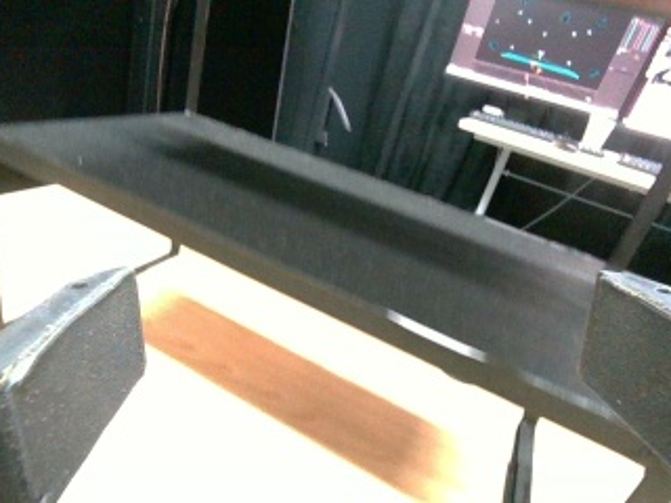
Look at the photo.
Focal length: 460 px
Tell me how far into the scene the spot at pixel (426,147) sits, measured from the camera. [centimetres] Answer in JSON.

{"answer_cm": 183}

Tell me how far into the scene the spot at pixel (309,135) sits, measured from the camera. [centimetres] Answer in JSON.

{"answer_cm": 201}

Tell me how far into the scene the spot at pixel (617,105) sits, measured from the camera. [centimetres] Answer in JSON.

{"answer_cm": 145}

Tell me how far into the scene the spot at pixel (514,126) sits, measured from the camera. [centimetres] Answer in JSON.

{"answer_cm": 140}

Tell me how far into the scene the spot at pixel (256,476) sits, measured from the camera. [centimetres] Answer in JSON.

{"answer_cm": 26}

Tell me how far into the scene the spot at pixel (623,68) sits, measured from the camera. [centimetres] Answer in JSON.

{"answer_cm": 141}

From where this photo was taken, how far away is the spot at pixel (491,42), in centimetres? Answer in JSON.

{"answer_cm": 154}

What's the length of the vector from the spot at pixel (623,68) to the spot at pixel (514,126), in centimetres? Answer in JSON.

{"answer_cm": 38}

